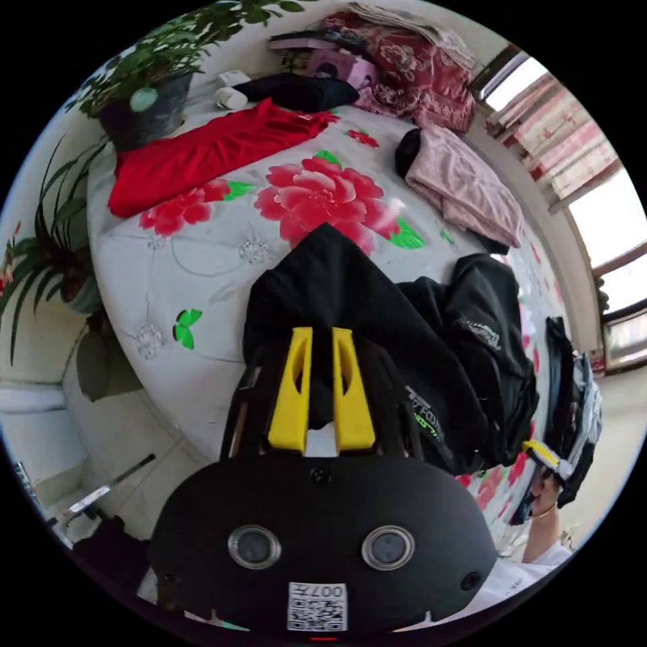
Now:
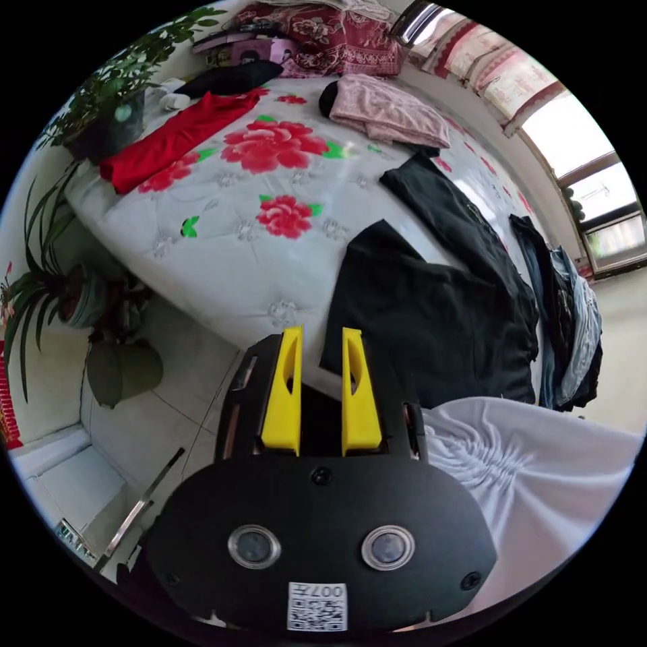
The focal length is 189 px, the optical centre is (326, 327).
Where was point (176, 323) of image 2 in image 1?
hidden
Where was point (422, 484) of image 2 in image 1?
on the gripper
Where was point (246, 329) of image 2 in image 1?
hidden
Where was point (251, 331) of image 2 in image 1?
hidden
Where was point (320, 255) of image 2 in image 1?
hidden
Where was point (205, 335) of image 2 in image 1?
hidden
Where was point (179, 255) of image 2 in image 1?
[169, 368]
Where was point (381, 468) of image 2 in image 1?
on the gripper
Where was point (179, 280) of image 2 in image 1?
[169, 399]
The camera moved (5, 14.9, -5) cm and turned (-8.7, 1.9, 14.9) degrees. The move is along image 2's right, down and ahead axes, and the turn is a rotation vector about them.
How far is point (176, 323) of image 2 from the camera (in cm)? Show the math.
In image 1: hidden, so can't triangulate
Depth ~ 90.1 cm
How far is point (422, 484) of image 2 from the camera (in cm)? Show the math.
In image 1: it moves with the camera, so can't triangulate
Depth ~ 4.2 cm
